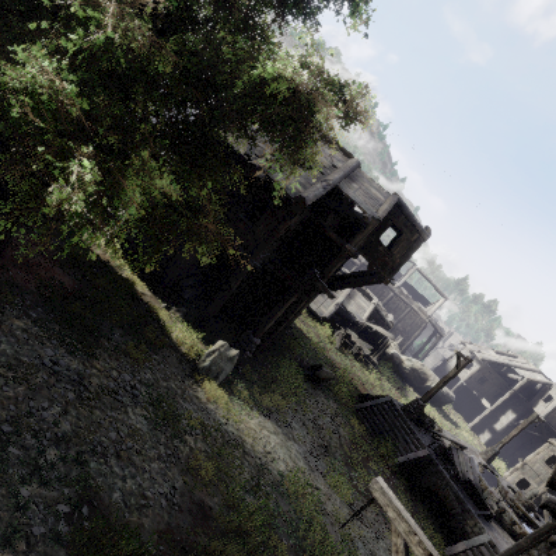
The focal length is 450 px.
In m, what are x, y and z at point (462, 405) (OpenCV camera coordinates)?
(20.02, 13.79, 50.39)

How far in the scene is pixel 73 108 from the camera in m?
5.31

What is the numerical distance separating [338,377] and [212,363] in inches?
555

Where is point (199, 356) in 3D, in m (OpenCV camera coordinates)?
(-2.90, 2.85, 16.41)

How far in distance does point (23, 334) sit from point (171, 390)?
4512mm

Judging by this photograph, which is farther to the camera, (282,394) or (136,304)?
(282,394)

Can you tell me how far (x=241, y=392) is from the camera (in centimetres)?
1632

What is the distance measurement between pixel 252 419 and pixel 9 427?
915cm

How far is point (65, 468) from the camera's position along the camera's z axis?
8.14 meters

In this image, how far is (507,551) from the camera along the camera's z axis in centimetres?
967

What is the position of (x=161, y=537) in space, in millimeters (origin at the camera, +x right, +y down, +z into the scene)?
(-2225, 4905, 8601)

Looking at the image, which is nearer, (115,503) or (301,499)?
(115,503)

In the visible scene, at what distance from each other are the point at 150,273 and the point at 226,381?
18.0 ft

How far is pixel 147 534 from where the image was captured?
8.44 m

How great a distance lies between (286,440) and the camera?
16.4m

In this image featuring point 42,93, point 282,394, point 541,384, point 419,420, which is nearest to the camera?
point 42,93

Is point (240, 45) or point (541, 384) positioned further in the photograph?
point (541, 384)

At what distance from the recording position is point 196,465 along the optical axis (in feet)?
37.0

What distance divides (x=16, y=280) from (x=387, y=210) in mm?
14550

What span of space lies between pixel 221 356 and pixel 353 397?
45.3 feet

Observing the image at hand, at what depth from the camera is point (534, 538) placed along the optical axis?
9412 millimetres

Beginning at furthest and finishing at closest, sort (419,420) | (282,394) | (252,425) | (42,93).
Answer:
(419,420)
(282,394)
(252,425)
(42,93)

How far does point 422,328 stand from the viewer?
1970 inches
